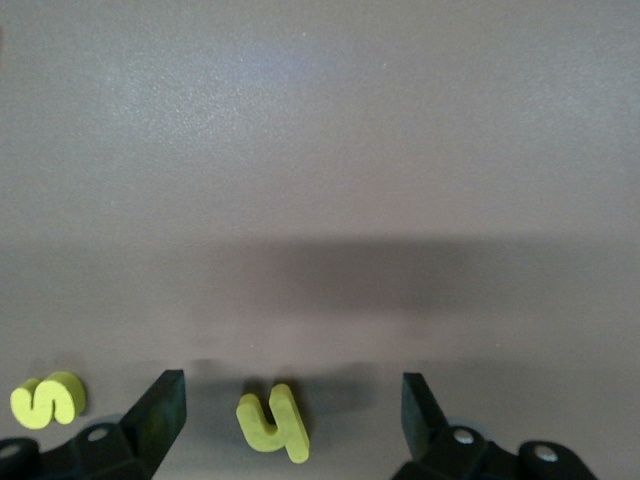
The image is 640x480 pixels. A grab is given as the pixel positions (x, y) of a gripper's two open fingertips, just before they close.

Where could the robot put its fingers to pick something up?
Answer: [[224, 439], [326, 408]]

